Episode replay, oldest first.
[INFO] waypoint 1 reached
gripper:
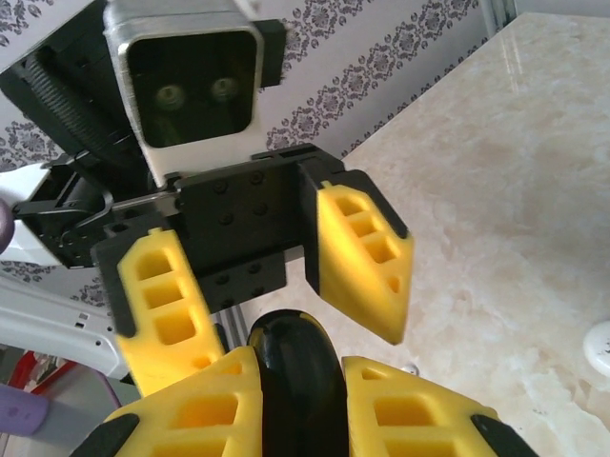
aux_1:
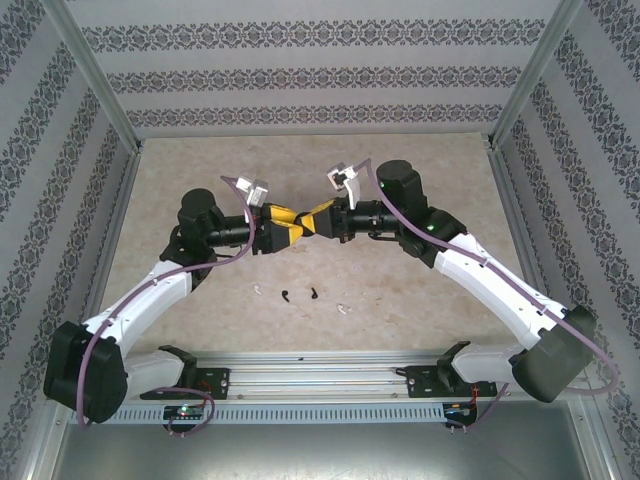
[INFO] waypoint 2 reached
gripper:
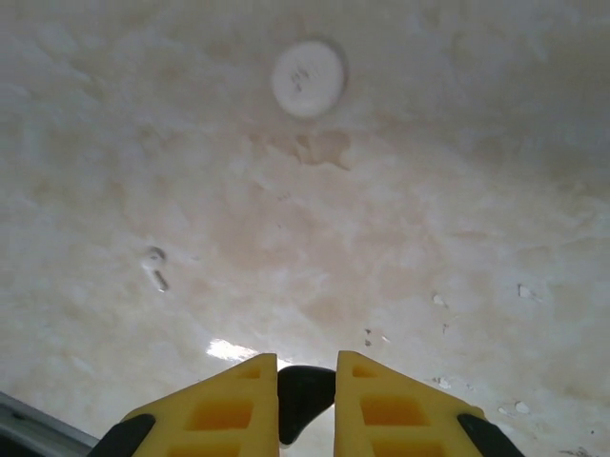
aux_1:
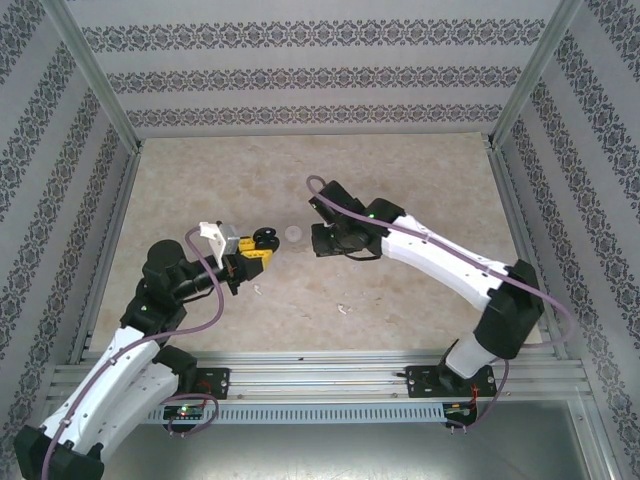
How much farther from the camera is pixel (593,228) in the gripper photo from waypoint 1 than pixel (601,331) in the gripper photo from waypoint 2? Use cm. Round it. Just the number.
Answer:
16
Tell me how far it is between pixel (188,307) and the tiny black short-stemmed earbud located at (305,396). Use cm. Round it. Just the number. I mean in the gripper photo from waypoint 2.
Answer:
22
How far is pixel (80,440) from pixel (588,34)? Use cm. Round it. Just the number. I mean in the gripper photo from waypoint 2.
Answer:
48
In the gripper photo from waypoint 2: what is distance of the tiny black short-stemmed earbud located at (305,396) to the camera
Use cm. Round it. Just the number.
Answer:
9
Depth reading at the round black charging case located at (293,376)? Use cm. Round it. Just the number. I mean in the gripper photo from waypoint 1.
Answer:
8
